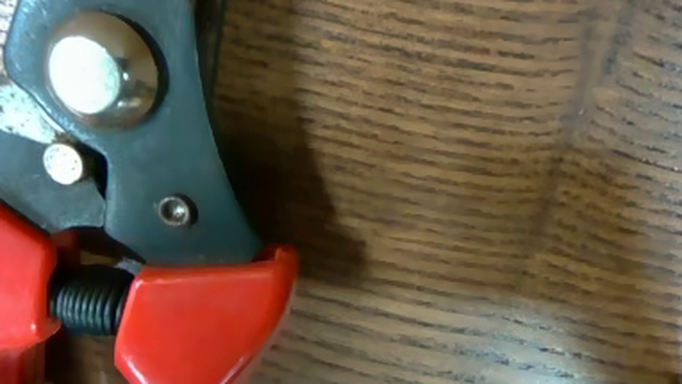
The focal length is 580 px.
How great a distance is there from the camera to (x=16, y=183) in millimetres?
77

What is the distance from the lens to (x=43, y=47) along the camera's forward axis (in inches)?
2.75

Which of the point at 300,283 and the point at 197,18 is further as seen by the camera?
the point at 300,283

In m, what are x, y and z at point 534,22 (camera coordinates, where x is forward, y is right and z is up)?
(0.075, 0.026, 0.022)

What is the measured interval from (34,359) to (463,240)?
0.068m

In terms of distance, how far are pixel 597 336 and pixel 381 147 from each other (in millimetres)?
47

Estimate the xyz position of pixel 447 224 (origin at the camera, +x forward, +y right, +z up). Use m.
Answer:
(0.087, 0.016, -0.005)

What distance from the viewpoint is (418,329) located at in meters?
0.093

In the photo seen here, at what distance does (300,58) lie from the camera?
8.1cm

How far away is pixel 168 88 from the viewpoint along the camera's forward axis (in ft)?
0.230

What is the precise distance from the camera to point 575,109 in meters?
0.079

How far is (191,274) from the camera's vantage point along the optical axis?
0.253 ft

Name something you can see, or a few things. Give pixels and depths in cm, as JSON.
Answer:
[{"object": "spring-loaded red handles", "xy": [165, 333], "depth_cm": 7.9}]

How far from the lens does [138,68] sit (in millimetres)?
67

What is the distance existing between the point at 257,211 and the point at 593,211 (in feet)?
0.164

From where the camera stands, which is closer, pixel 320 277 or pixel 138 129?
pixel 138 129
